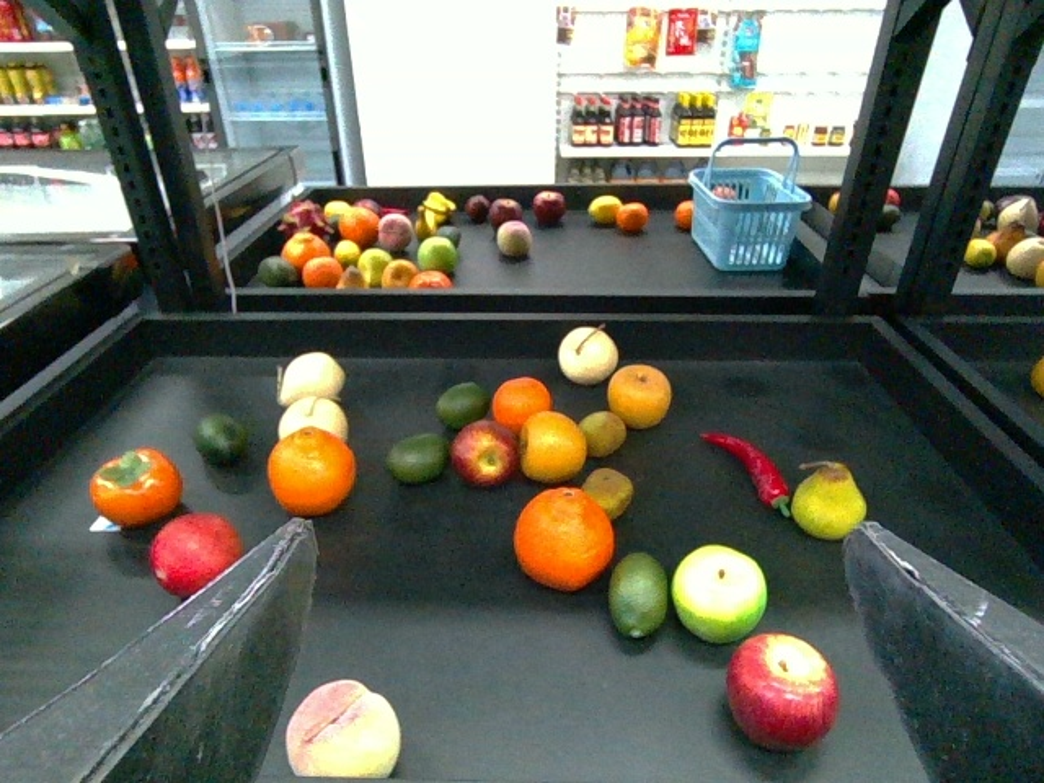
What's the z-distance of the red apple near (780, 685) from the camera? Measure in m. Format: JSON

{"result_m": 0.486}

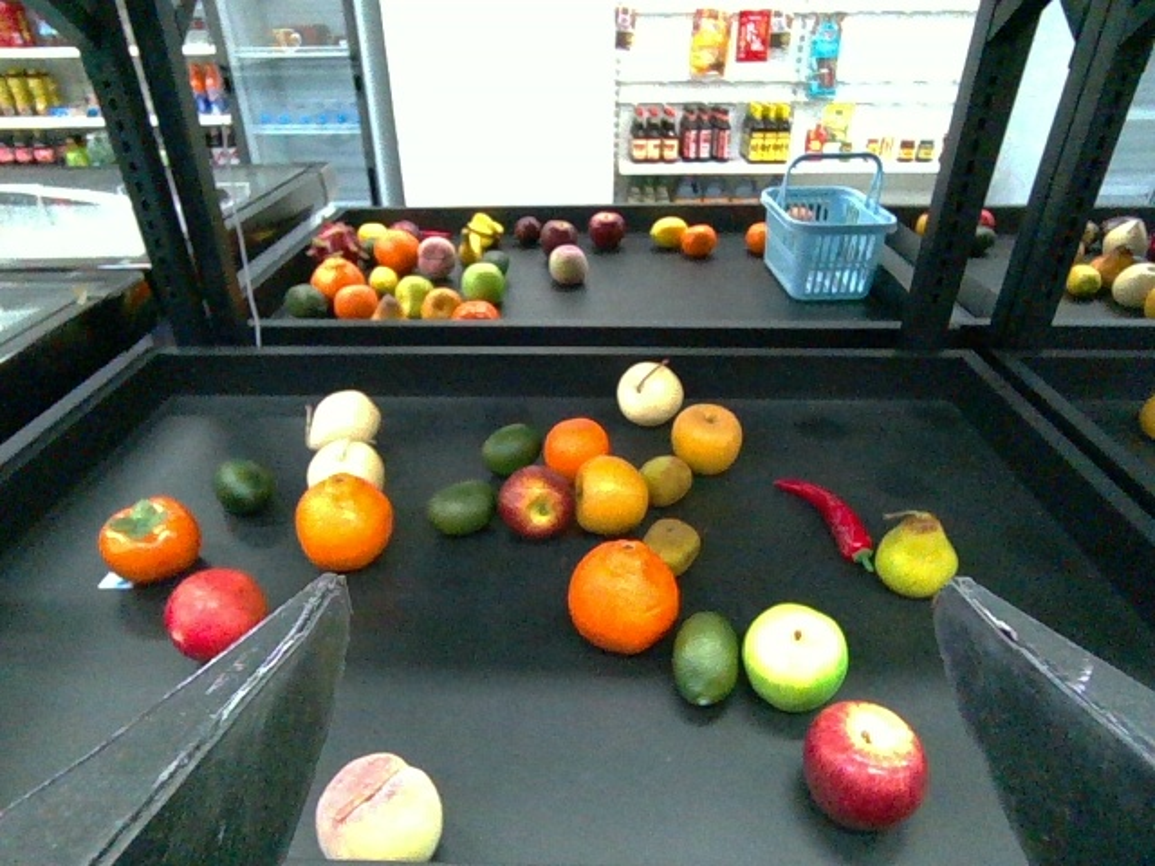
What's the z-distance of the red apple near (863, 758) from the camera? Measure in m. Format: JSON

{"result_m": 0.486}

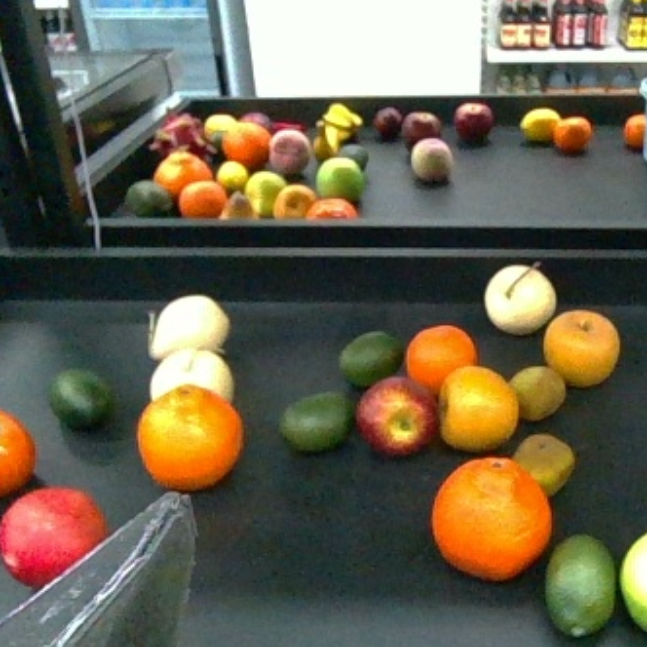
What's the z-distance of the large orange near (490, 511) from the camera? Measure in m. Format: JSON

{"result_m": 0.614}

